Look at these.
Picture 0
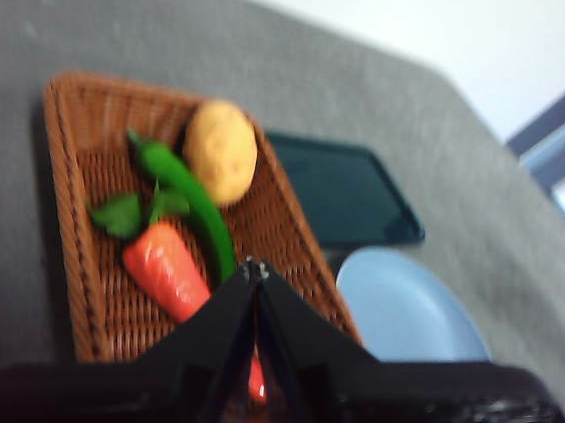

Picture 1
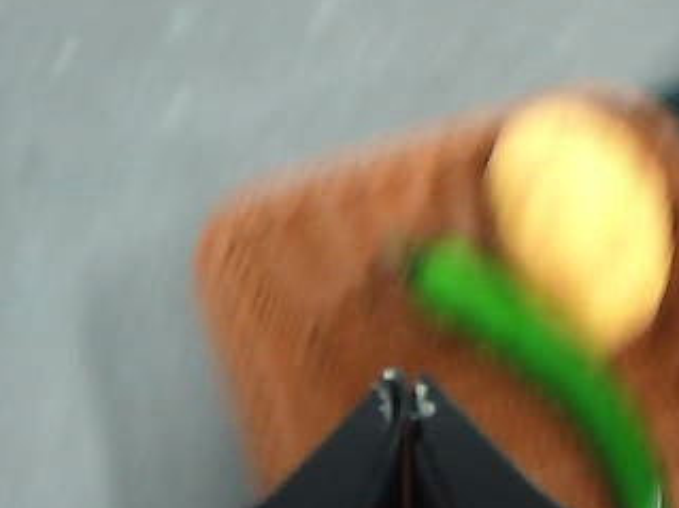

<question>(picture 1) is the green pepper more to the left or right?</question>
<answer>Right</answer>
